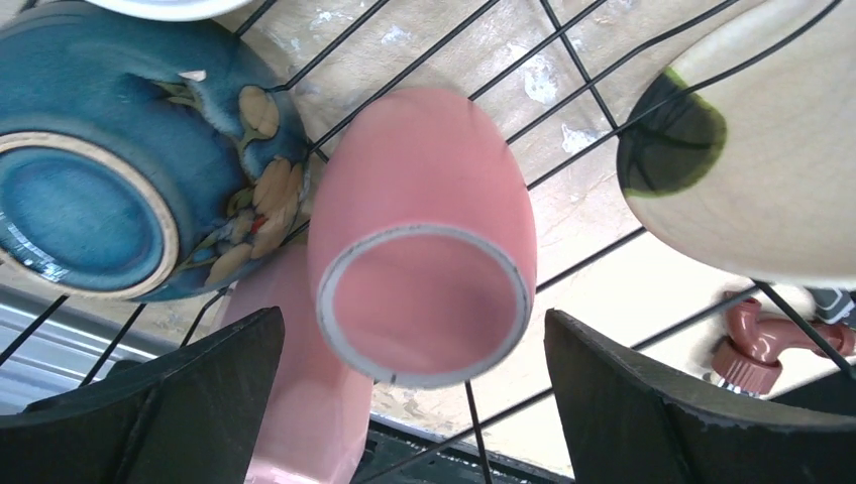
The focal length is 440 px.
Laterally, the pink mug at pixel (423, 244) lies away from the gripper tips by 0.5 centimetres right.
Taken left-right from the claw, the brown tap fitting is located 23.0 centimetres right.
Measured along the approach axis, the fingertips are short of the brown tap fitting by 6.8 centimetres.
